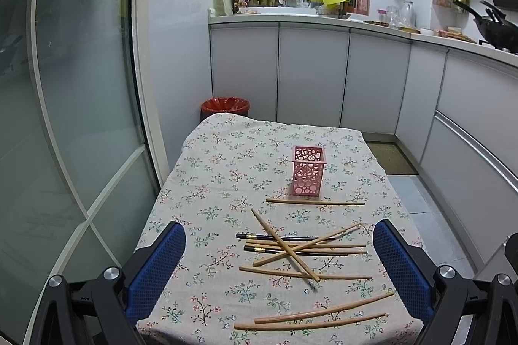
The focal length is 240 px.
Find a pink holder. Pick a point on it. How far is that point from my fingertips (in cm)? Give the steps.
Where the fingertips would meet: pixel (279, 220), depth: about 13.1 cm
Pink holder: pixel (309, 170), depth: about 52.3 cm
Ahead = object depth - fingertip depth = 52.3 - 13.1 = 39.2 cm
Right of the fingertips: about 6.5 cm
Down from the fingertips: about -1.0 cm
Total distance = sqrt(ahead^2 + right^2 + down^2) = sqrt(39.2^2 + 6.5^2 + (-1.0)^2) = 39.7 cm
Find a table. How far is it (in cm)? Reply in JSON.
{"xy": [208, 166], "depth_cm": 65.0}
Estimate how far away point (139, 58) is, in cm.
41.1
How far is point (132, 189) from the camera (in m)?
0.439
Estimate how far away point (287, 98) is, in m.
1.354
